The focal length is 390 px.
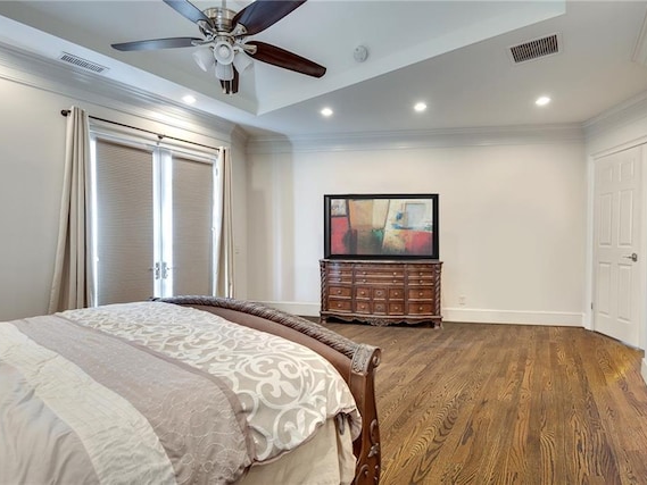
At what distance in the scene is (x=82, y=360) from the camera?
1.37 meters

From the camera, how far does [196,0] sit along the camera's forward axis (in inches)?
130

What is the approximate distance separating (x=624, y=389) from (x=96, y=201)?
4884 mm

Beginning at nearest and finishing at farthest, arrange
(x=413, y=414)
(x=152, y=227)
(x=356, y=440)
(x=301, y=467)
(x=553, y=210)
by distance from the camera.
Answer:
(x=301, y=467) < (x=356, y=440) < (x=413, y=414) < (x=152, y=227) < (x=553, y=210)

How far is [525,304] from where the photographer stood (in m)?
5.51

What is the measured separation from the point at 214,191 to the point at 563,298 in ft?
16.3

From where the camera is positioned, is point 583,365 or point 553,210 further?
point 553,210

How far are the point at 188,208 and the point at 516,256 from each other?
4501mm

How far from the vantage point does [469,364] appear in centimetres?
375

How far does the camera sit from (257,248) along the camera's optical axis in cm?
629

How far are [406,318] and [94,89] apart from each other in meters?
4.47

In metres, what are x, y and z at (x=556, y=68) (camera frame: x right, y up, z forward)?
(2.14, 1.60, 3.62)

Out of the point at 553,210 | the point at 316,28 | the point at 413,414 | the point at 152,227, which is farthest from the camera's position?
the point at 553,210

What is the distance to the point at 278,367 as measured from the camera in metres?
1.33

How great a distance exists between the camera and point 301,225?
6159 mm

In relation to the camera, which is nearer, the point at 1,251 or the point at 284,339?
the point at 284,339

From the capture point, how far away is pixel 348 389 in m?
1.48

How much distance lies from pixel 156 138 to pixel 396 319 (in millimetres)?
3765

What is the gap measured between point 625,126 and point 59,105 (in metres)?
5.97

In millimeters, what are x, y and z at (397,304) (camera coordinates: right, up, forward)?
(1004, -852, 5322)

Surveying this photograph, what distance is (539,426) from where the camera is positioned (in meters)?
2.49

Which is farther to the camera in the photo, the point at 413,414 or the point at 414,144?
the point at 414,144

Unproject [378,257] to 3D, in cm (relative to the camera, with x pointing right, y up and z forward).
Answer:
(77, -21, 553)
